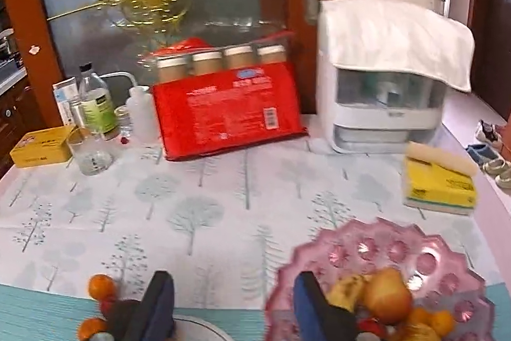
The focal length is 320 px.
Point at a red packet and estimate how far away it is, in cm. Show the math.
Location: (242, 107)
Edge pixels: (159, 123), (296, 96)
Span in the image = √((296 - 159)² + (123 - 96)²) = 140 px
Actual span ≈ 28.1 cm
Depth = focal length × actual span / span in the image = 320 × 28.1 / 140 = 64.2 cm
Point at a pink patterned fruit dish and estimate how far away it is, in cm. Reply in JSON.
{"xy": [440, 278], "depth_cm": 34.6}
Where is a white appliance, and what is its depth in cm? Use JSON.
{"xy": [387, 64], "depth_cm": 45.5}
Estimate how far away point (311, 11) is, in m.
0.613
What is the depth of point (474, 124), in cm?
203.8
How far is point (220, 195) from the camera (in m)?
0.565
